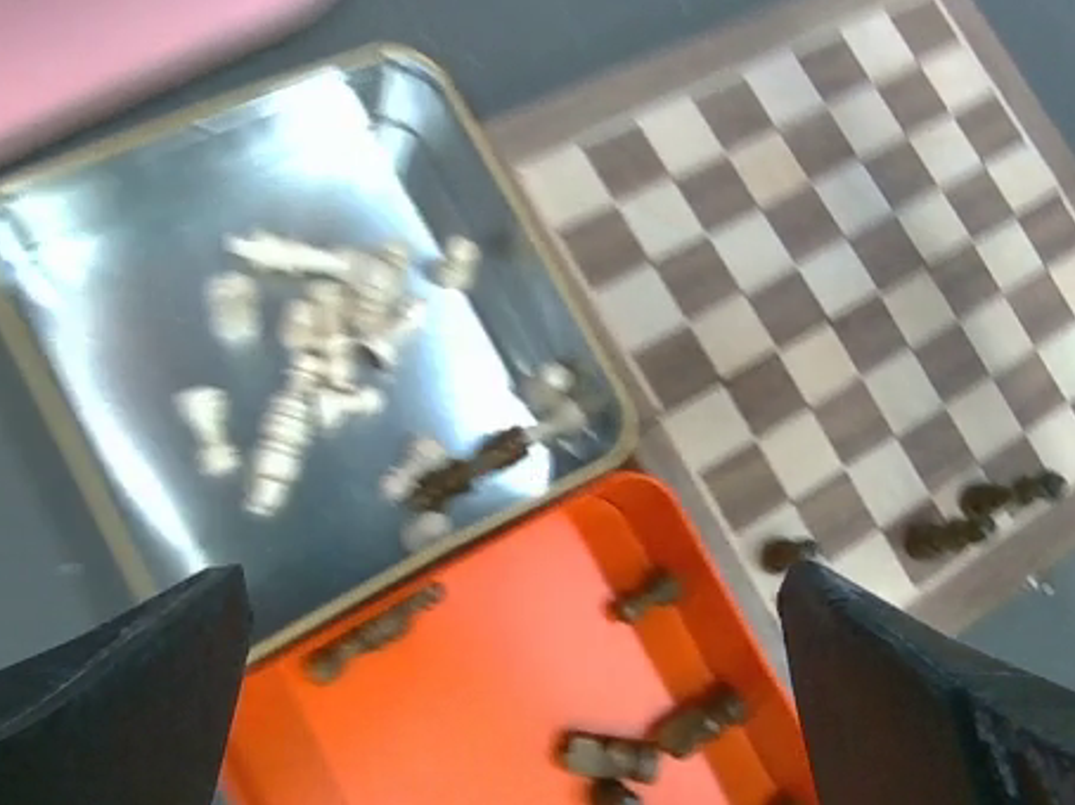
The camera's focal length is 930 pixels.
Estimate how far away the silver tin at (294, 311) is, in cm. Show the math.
True size ~ 18.8 cm
Edges: (191, 109), (425, 569)
Apparent size = sqrt((425 - 191)**2 + (569 - 109)**2) = 516 px
Distance from the camera = focal length * true size / apparent size = 930 * 18.8 / 516 = 33.9 cm
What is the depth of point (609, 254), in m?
0.39
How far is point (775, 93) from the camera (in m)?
0.43
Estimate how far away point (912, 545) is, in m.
0.39
